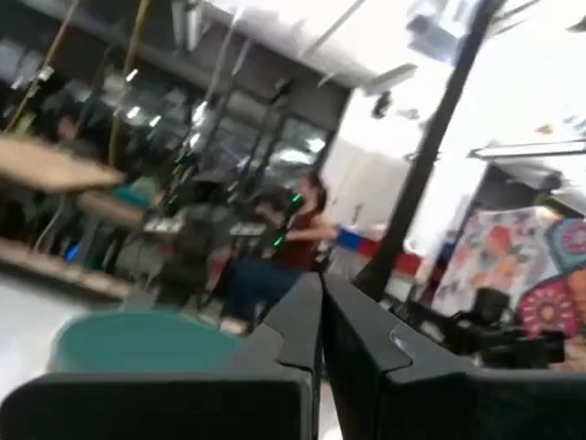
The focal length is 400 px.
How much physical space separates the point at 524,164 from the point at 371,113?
61.15 inches

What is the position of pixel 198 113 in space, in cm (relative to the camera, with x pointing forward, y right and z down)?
(373.2, -90.1, -101.2)

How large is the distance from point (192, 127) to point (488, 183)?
3013mm

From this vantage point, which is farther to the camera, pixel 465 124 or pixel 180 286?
pixel 465 124

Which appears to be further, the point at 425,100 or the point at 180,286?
the point at 425,100

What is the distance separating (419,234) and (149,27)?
10.657 feet

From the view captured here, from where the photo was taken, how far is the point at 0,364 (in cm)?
41.8

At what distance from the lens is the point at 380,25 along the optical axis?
3.35m

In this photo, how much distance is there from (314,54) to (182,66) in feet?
4.26

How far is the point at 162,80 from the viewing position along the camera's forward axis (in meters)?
3.67

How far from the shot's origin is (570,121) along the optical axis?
3.29m

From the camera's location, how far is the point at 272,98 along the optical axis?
3954mm

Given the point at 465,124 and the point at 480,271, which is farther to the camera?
the point at 465,124

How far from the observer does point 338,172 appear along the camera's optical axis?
4.06 meters

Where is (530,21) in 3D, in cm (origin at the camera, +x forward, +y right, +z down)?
(271.3, 161.1, -134.8)

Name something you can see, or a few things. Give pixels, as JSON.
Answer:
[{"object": "green bowl", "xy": [139, 342]}]

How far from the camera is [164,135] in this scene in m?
3.59

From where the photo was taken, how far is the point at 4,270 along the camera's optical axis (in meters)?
0.64
